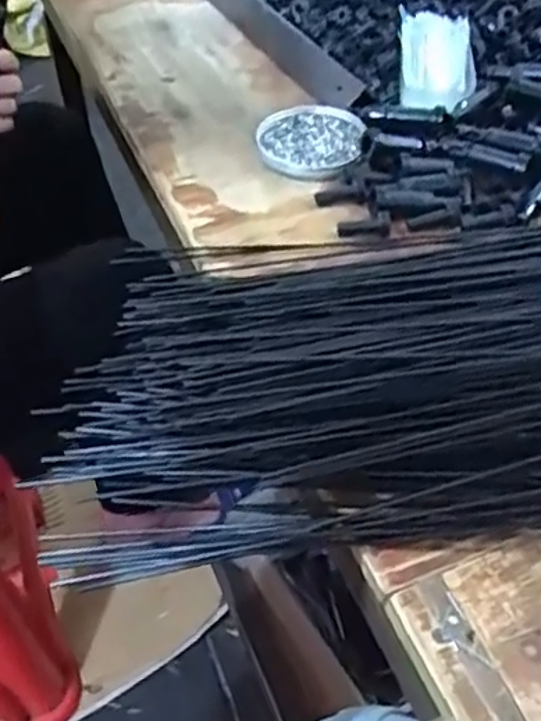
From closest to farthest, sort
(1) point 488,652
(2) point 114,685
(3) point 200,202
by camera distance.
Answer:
(1) point 488,652 < (3) point 200,202 < (2) point 114,685

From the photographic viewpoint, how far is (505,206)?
57.0 centimetres

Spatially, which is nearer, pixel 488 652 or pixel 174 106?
pixel 488 652

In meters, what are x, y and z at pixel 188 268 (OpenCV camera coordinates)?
(-0.057, -0.064, 0.546)

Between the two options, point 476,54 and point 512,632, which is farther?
point 476,54

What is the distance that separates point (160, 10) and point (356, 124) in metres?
0.309

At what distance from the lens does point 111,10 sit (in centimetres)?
81.4

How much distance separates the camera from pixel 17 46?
211.9 cm

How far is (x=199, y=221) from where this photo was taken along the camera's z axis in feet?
1.909

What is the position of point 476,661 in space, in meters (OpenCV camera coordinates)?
(0.094, 0.138, 0.364)

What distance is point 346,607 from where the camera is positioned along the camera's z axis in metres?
0.953

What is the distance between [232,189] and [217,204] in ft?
0.072

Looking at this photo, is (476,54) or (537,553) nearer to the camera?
(537,553)

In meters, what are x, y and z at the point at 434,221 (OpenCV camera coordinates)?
(0.119, -0.101, 0.567)

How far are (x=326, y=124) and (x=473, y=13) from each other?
0.643 ft

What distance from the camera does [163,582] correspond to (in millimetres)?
1160

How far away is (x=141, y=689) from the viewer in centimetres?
108.1

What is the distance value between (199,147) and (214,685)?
0.774 metres

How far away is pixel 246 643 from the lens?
111.0 cm

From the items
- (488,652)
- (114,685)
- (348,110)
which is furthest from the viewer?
(114,685)

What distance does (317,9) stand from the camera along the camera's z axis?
0.769m

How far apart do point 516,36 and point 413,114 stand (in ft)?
0.457

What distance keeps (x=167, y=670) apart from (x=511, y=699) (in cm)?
82.7
